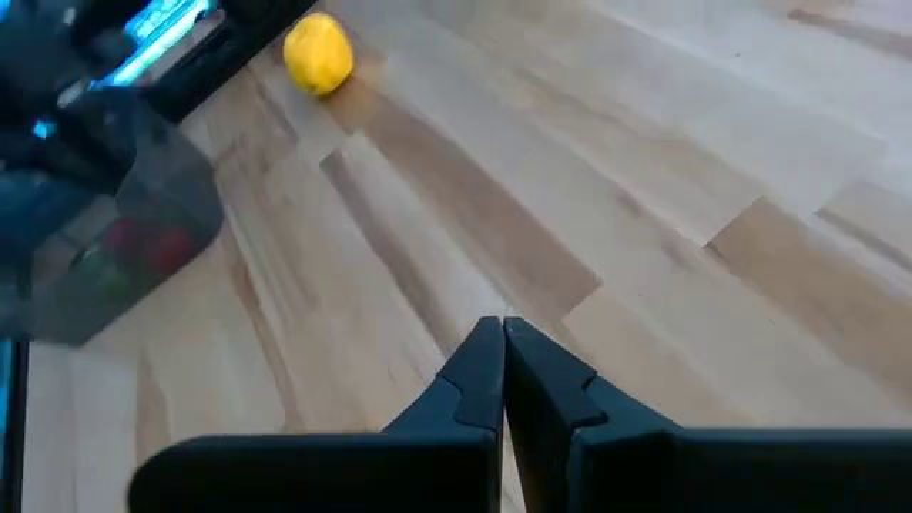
Question: Splitting the image down the middle, would the right piece hold less or more of the grey tray at (121, 257) than the left piece?
Answer: Less.

Question: Sliding the camera sideways to centre the yellow lemon, which way should it move, left or right?
Answer: Left.

